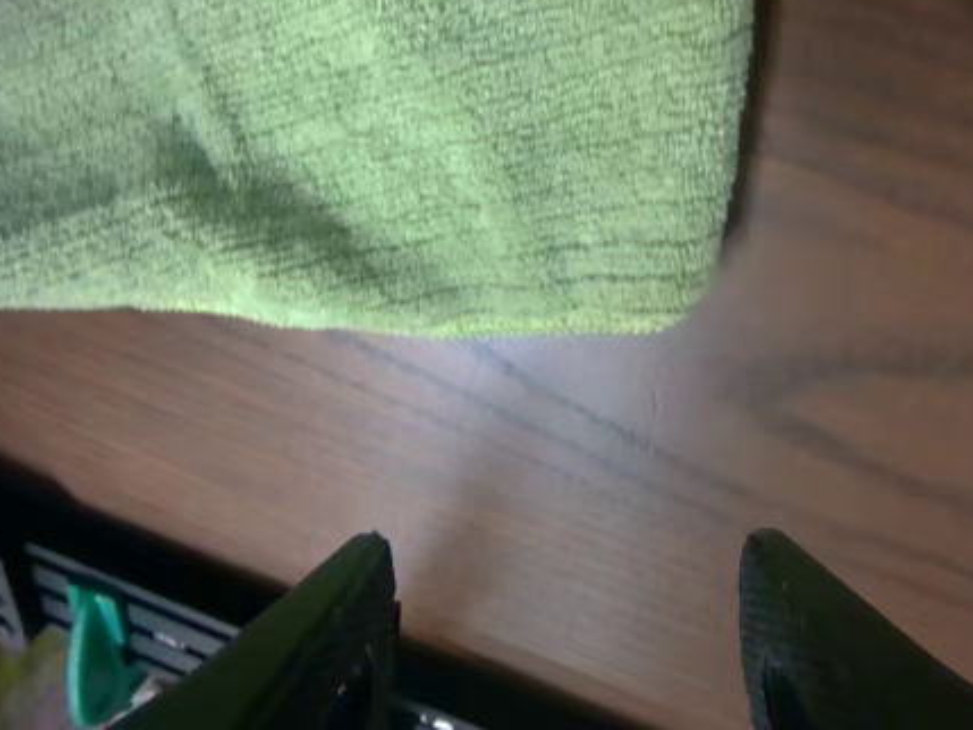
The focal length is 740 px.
Question: For the TCP to reach the green cloth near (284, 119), what translation is needed in the TCP frame (centimeters)?
Answer: 6.8 cm to the left / 4.1 cm up / 11.4 cm forward

